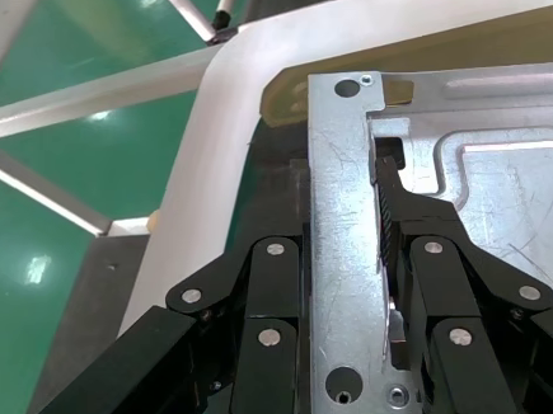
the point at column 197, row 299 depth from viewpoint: 4 in
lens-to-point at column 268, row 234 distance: 5 in
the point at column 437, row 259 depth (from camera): 4 in
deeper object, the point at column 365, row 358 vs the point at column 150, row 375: the point at column 365, row 358
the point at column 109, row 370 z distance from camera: 4 in
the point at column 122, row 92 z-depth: 24 in
